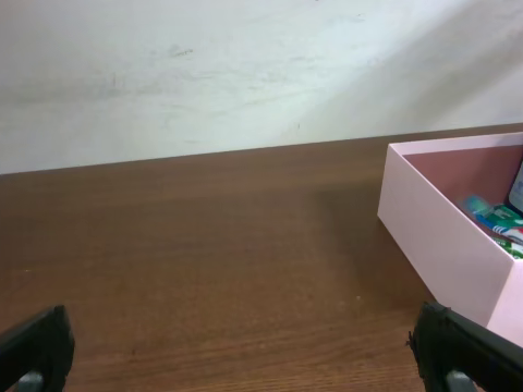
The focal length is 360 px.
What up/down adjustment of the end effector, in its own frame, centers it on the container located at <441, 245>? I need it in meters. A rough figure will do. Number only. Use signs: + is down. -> 0.09
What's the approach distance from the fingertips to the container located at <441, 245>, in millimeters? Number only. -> 177
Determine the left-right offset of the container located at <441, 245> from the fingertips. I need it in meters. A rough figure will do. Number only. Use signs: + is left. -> -0.16
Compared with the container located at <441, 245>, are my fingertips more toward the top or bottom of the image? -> bottom
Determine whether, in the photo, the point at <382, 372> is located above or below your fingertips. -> below
